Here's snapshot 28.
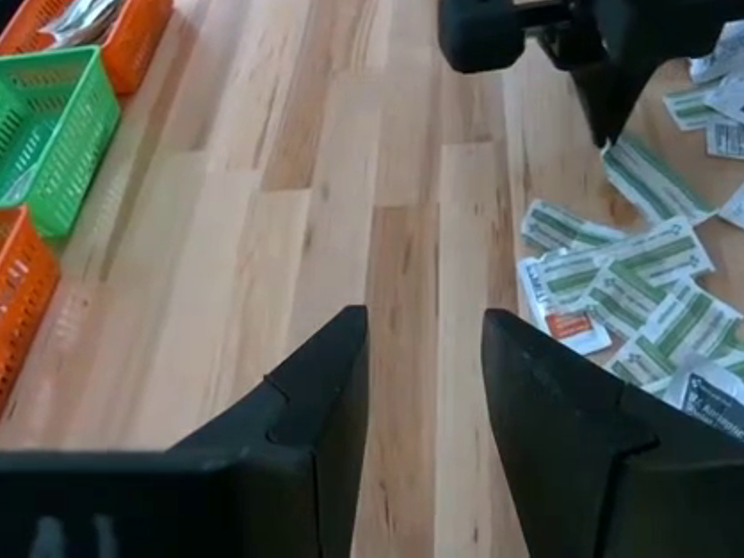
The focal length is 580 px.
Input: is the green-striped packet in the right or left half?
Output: right
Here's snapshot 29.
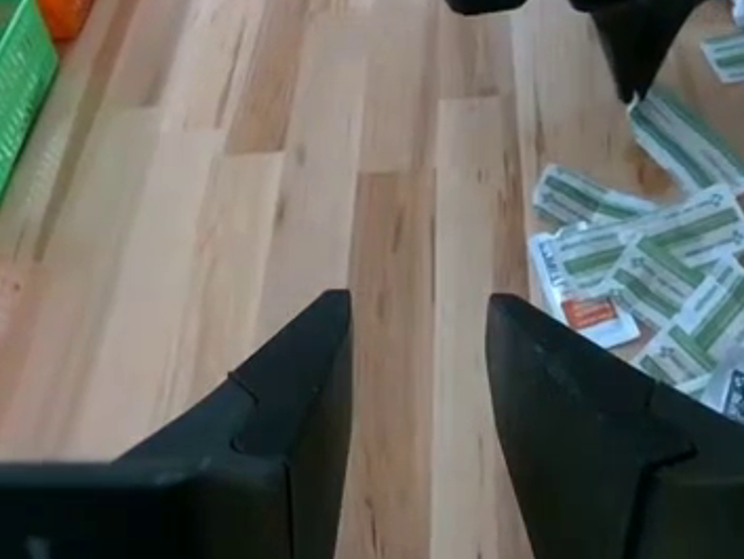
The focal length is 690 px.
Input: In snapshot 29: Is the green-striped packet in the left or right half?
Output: right
